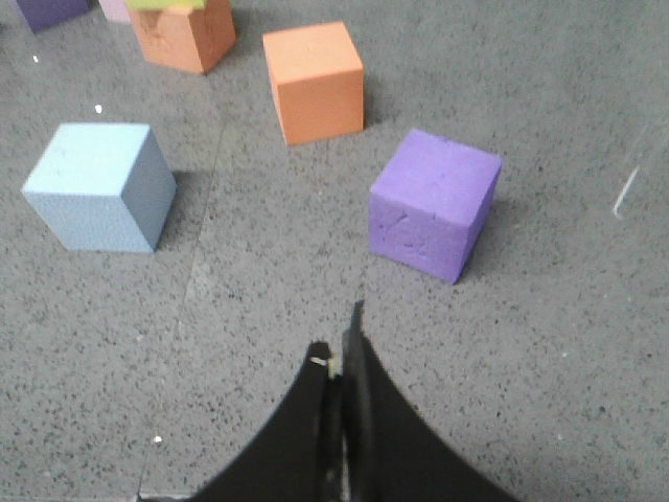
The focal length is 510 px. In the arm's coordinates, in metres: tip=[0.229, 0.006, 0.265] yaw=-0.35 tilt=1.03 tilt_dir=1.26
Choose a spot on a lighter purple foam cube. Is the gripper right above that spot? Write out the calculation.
Lighter purple foam cube: at (431, 199)
Spot straight below the gripper: below the image
Gap right in the image ≈ 0.043 m
Gap up in the image ≈ 0.142 m
Image right, in the arm's axes = (cos(yaw), sin(yaw)) = (cos(-0.35), sin(-0.35)) = (0.939, -0.343)
Image up, in the arm's axes = (-sin(yaw), cos(yaw)) = (0.343, 0.939)
Move = gap right * image right + gap up * image up = 0.043 * (0.939, -0.343) + 0.142 * (0.343, 0.939) = (0.089, 0.119) m
Goal = tip + move = (0.229, 0.006) + (0.089, 0.119) = (0.318, 0.125) m
Distance to move = sqrt(0.089^2 + 0.119^2) = 0.149 m
Lined up (within 0.02 m)? 0.149 >= 0.02, so no
